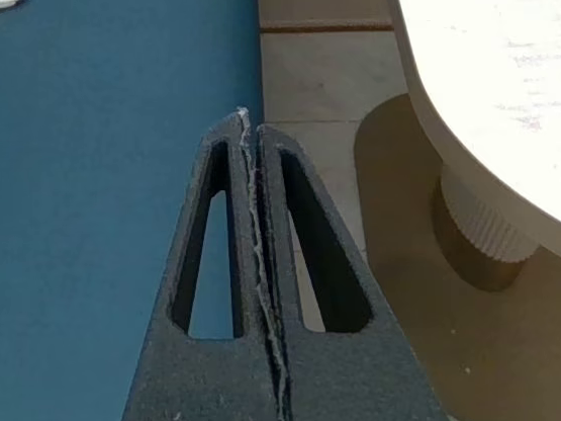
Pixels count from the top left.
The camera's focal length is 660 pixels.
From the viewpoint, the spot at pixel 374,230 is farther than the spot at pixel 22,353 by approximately 66.0cm.
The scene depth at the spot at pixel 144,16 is 95.0cm.
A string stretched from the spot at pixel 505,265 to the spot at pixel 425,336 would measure 17.6cm.
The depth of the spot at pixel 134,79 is 86.3cm.
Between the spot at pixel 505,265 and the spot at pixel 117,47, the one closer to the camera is the spot at pixel 117,47.
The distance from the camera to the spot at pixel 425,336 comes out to 114.1cm.
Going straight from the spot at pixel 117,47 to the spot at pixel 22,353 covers 47.4cm.
